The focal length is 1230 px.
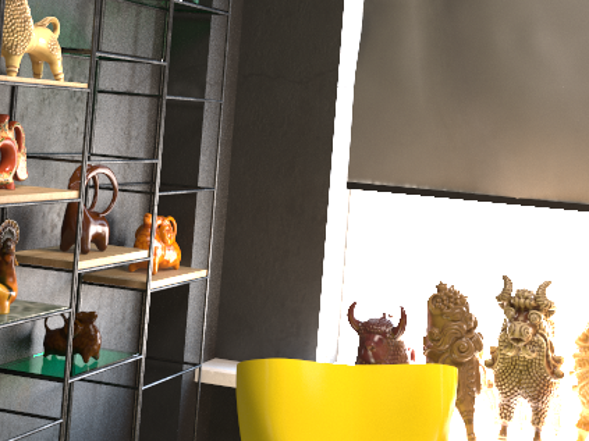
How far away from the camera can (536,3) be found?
4.58 m

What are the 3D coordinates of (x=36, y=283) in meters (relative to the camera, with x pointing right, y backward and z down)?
(-0.84, -4.15, 0.20)

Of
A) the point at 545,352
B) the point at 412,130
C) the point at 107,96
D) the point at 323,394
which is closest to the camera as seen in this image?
the point at 323,394

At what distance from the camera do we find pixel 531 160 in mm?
4620

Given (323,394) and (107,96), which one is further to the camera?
(107,96)

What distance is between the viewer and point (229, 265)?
16.7 feet

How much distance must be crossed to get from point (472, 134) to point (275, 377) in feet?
5.27

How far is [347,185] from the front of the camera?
4.90 m

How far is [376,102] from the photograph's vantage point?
4834mm

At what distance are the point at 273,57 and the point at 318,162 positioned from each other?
47 cm

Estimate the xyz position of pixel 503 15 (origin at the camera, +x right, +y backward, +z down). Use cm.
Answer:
(80, -462, -78)

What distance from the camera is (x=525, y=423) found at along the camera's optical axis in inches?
174

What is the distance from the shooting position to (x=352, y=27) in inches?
197

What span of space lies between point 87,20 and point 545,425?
2065mm

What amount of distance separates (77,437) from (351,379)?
52.7 inches

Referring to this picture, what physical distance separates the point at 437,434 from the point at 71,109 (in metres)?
1.66

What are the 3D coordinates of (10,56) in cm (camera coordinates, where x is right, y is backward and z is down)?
(-80, -347, -46)

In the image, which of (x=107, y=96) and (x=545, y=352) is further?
(x=107, y=96)

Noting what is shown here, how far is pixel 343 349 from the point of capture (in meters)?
5.25

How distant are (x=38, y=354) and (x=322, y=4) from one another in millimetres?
1756

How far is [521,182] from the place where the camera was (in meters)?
4.65

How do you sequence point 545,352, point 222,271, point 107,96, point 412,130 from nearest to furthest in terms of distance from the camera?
point 545,352 < point 107,96 < point 412,130 < point 222,271

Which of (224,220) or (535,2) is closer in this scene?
(535,2)
